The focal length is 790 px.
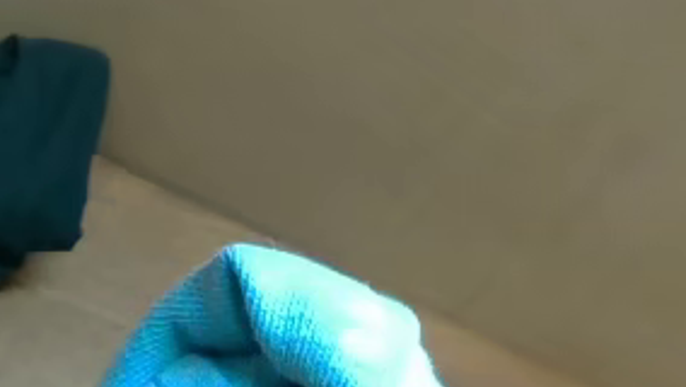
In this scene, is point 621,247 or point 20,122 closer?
point 20,122

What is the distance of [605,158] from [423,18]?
0.688ft

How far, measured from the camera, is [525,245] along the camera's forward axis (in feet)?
2.56

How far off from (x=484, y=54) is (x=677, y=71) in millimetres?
152

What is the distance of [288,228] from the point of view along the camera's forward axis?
83.0 cm

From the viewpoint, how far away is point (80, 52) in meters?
0.67

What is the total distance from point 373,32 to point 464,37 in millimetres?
75

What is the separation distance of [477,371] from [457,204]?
0.21 meters

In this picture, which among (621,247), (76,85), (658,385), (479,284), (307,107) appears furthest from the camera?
(658,385)

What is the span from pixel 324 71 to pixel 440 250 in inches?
9.54

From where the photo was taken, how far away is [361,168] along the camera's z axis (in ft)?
2.46

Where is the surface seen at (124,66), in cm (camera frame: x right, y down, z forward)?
(-19.9, -11.6, 71.4)

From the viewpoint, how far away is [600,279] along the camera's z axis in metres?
0.80

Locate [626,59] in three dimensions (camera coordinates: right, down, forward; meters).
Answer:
(0.225, -0.106, 0.610)

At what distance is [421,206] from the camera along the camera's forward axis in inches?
30.27

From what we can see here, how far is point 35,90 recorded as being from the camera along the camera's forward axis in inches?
24.44

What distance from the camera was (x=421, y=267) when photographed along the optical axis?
835mm

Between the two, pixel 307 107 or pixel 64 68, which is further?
pixel 307 107

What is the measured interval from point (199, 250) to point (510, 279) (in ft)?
1.05

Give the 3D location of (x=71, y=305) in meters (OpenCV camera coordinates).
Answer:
(-0.236, 0.097, 0.693)

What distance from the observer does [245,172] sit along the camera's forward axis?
782mm

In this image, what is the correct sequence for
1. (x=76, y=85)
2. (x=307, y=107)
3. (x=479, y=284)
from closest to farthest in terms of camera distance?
1. (x=76, y=85)
2. (x=307, y=107)
3. (x=479, y=284)

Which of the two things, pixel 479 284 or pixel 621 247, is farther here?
pixel 479 284
